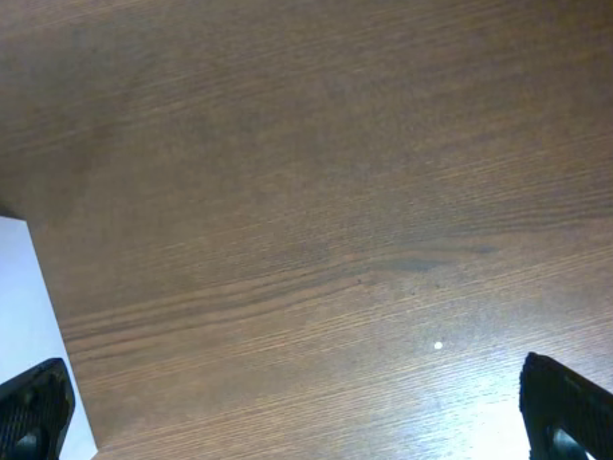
Range to the spot at pixel (122,73)?
1) 186 mm
2) 346 mm
Answer:
2)
How far is the spot at pixel (158,325) from where the picture was taken?
1) 718 mm
2) 331 mm
3) 487 mm
4) 1057 mm
Answer:
2)
Depth reading at the spot at pixel (313,235)?
1) 1448 mm
2) 343 mm
3) 705 mm
4) 167 mm
Answer:
2)
Of the spot at pixel (35,404) and the spot at pixel (165,101), which has the smaller depth?
1) the spot at pixel (165,101)
2) the spot at pixel (35,404)
Answer:
2)
How far into the scene is the spot at pixel (507,11), counting from the camera?
1) 694 mm
2) 368 mm
Answer:
2)
